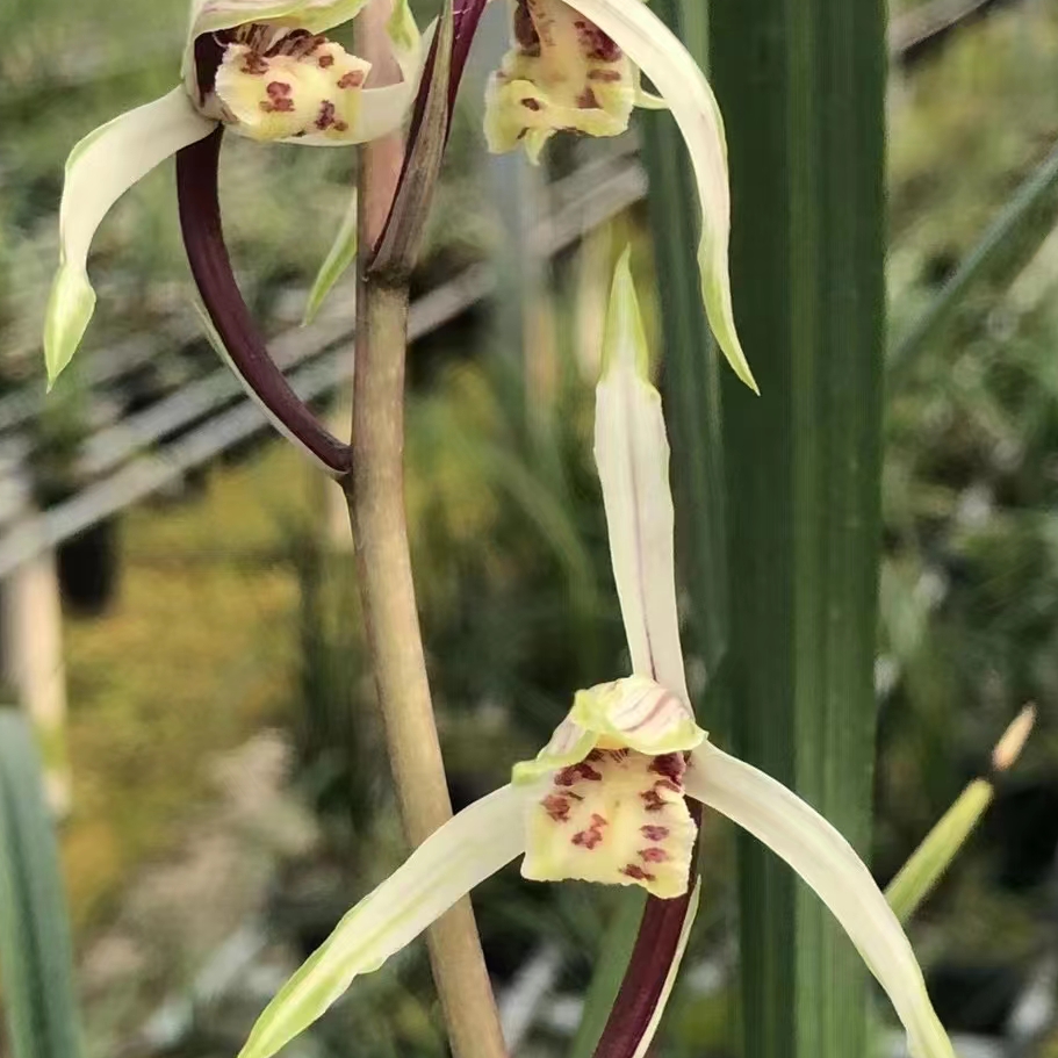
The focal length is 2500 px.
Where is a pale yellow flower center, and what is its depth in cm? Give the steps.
Pixel: (556, 78)
Endpoints: (531, 157), (575, 9)
Size in the image = √((575 - 531)² + (157 - 9)²) = 154 px
True size ≈ 1.1 cm
Distance = focal length · true size / size in the image = 2500 · 1.1 / 154 = 17.9 cm
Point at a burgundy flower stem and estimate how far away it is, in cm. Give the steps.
Pixel: (234, 306)
Endpoints: (177, 156), (337, 476)
Size in the image = √((337 - 177)² + (476 - 156)²) = 358 px
True size ≈ 2.5 cm
Distance = focal length · true size / size in the image = 2500 · 2.5 / 358 = 17.5 cm
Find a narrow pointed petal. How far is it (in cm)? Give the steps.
Pixel: (638, 492)
Endpoints: (625, 252), (685, 704)
Size in the image = √((685 - 625)² + (704 - 252)²) = 456 px
True size ≈ 3.1 cm
Distance = focal length · true size / size in the image = 2500 · 3.1 / 456 = 17.0 cm
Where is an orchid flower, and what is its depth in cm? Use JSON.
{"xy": [630, 810], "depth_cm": 17.1}
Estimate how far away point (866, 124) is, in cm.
16.1
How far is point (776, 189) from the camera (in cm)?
16.4
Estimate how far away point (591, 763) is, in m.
0.172
